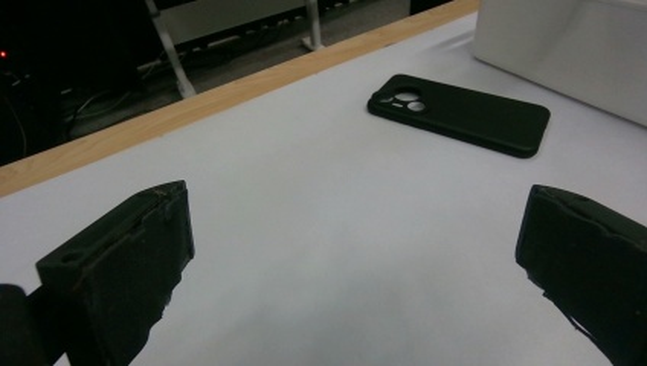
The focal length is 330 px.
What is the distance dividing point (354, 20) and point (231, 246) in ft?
7.174

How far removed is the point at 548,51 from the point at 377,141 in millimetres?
196

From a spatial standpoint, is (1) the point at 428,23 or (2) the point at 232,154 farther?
(1) the point at 428,23

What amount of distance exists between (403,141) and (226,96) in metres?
0.248

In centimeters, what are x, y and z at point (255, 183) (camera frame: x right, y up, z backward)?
(-5.8, -0.1, -28.7)

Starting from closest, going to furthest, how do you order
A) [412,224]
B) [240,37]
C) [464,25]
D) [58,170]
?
[412,224] < [58,170] < [464,25] < [240,37]

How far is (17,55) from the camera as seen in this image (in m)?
1.457

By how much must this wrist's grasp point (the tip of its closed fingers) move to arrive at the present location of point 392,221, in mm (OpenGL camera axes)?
(42, -22, -134)

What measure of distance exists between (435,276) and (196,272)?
0.162 m

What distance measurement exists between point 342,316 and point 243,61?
1.879 m

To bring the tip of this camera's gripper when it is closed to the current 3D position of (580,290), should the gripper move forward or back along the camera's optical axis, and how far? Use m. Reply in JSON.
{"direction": "back", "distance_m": 0.040}

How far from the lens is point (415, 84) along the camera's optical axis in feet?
1.167

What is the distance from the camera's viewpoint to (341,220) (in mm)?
251

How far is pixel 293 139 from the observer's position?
32.6 cm

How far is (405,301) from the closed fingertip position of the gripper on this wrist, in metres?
0.120

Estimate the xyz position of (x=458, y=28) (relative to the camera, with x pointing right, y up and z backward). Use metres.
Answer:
(0.197, 0.224, -0.475)

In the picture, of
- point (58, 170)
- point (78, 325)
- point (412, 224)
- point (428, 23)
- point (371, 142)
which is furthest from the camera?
point (428, 23)

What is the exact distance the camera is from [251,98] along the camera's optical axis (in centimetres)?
42.6

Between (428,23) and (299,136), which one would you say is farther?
(428,23)

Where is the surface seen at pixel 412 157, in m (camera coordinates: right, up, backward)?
(0.080, 0.022, -0.293)

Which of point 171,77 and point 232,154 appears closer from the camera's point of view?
point 232,154

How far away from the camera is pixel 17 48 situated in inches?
57.14

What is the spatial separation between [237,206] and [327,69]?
236mm

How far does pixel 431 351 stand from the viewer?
0.182 m

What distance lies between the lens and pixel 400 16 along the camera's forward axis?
2.116 meters

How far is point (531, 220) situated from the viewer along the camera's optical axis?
8.5 centimetres

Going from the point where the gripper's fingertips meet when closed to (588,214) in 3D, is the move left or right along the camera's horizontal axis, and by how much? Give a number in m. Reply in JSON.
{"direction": "right", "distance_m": 0.047}
